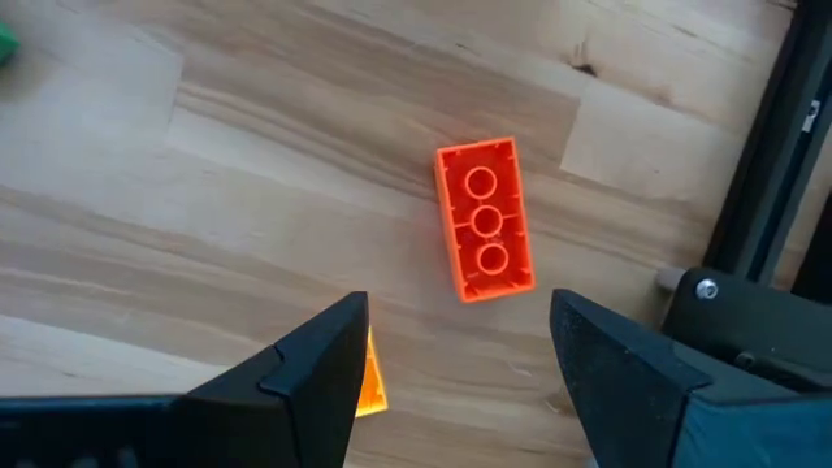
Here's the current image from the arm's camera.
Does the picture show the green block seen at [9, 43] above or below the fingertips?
Above.
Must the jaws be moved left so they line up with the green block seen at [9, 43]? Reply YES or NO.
YES.
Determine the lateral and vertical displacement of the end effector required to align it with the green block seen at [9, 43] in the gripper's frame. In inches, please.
Left 6.7 in, then up 2.7 in.
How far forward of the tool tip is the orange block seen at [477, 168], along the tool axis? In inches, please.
3.0 in.
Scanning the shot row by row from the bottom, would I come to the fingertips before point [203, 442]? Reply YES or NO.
NO.
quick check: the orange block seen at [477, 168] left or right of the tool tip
Right.
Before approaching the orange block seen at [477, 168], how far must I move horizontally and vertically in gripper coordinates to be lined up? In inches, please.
Right 0.5 in, then up 0.8 in.
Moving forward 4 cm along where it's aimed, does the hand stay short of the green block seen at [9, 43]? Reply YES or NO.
YES.
